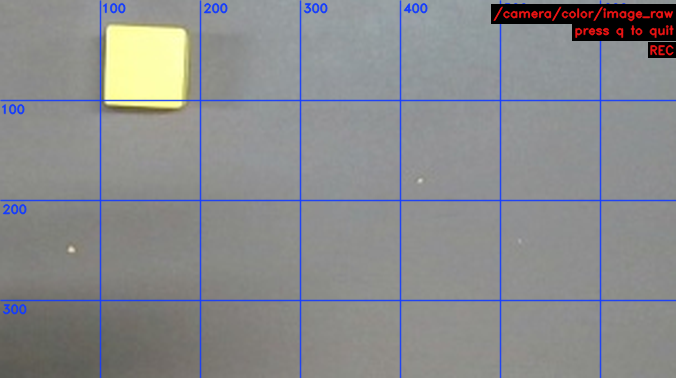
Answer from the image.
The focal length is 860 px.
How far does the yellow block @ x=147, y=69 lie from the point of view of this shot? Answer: about 52.9 cm
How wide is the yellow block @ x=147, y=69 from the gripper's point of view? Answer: about 5.4 cm
